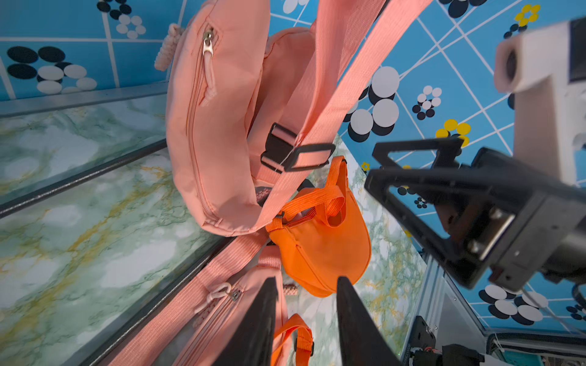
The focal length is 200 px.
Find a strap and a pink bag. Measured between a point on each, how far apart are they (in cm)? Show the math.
Strap: pixel (294, 324), depth ≈ 30.2 cm
Pink bag: pixel (226, 99), depth ≈ 25.7 cm
Difference in the image plane ≈ 30.7 cm
Depth difference = 30.2 - 25.7 = 4.5 cm
Straight-line distance = √(difference in the image plane² + depth difference²) = √(30.7² + 4.5²) = 31.0 cm
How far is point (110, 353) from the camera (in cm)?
23.6
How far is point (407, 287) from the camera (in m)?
0.565
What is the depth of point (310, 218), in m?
0.421
